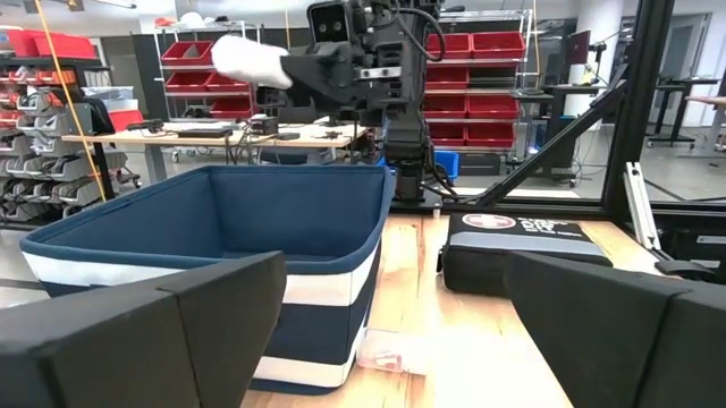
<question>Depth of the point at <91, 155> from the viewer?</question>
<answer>7.5ft</answer>
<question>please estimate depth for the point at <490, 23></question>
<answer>11.9ft</answer>
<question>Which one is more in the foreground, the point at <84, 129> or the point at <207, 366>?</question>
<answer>the point at <207, 366></answer>
